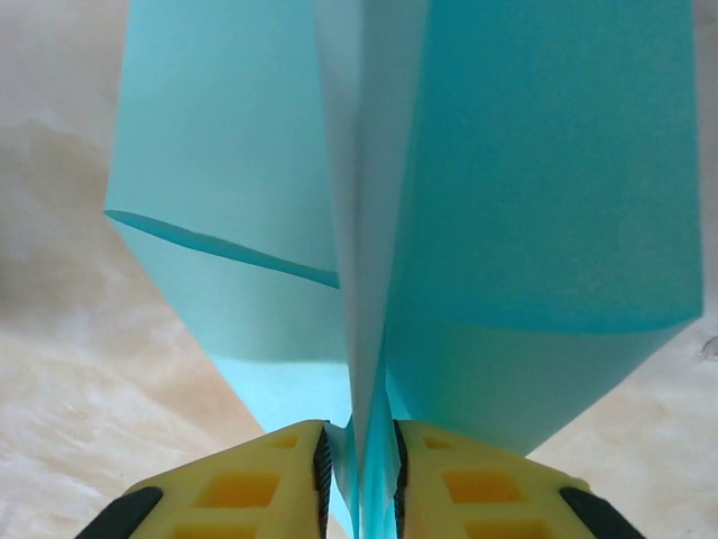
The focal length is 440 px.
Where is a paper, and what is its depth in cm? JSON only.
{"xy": [477, 167], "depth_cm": 8.6}
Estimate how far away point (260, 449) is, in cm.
7.6
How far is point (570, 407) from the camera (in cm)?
10.7
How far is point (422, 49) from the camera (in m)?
0.079
